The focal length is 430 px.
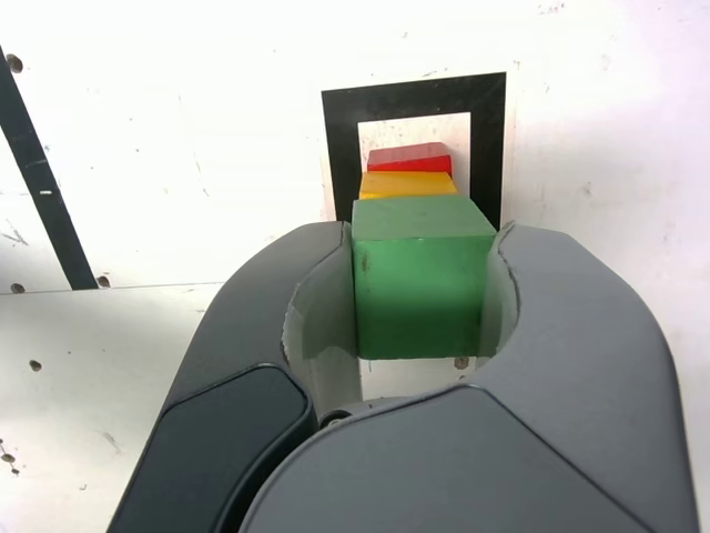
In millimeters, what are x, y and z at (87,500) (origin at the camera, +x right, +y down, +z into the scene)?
(-243, 214, 393)

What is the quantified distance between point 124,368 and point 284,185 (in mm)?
192

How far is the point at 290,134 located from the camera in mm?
244

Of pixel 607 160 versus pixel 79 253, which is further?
pixel 79 253

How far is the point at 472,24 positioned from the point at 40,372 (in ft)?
1.247

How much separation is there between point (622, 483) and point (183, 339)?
30.1cm

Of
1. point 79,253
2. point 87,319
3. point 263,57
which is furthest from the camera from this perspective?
point 87,319

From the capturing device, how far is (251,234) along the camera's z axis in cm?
27.1

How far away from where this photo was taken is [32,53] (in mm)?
234

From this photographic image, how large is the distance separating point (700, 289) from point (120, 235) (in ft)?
1.209

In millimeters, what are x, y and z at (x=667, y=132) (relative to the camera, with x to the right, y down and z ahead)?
(170, -72, 231)

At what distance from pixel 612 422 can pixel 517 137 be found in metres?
0.210

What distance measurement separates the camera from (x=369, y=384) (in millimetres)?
315

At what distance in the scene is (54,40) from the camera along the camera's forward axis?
230 millimetres

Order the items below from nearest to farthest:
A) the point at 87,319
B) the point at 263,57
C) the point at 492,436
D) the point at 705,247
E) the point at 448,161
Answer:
the point at 492,436 < the point at 448,161 < the point at 263,57 < the point at 705,247 < the point at 87,319

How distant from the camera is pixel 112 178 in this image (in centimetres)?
26.1

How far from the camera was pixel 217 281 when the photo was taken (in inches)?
11.32

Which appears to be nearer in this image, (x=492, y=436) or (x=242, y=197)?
(x=492, y=436)

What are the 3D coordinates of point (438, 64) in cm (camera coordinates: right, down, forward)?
(4.5, -10.5, 22.4)

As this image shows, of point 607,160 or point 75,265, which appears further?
point 75,265

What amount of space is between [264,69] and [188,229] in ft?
0.354

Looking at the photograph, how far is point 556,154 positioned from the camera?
240mm

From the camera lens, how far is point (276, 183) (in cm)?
25.6
